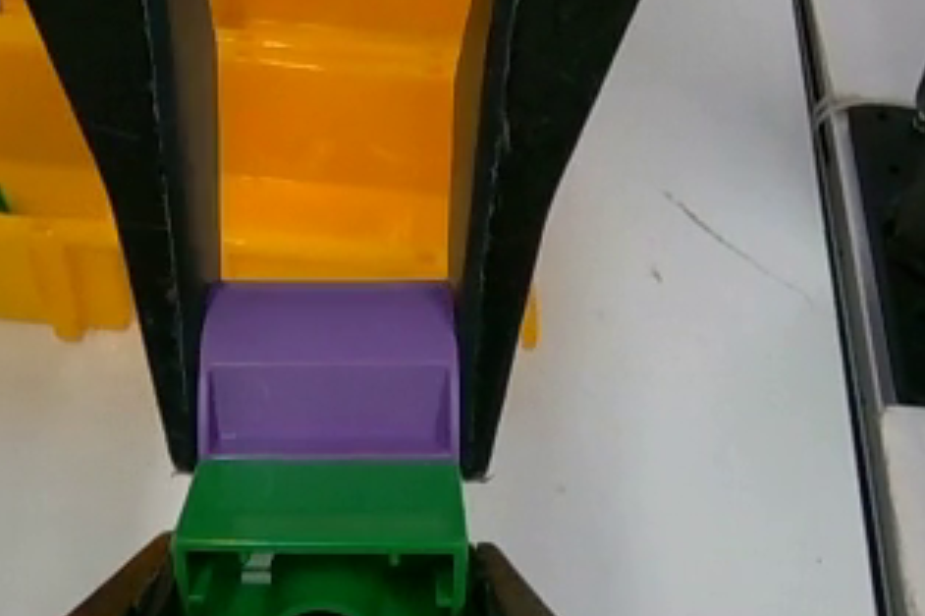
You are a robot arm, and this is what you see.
How do I get the purple brick at pixel 334,366 to the location of the green brick at pixel 322,573? Answer in camera directions: left/right, up/down, forward/back. Give it in centimeters.

Left: 0 cm; down: 2 cm; back: 1 cm

For grasp planning: is the width of the purple brick at pixel 334,366 more than 4 cm? (Y/N)

N

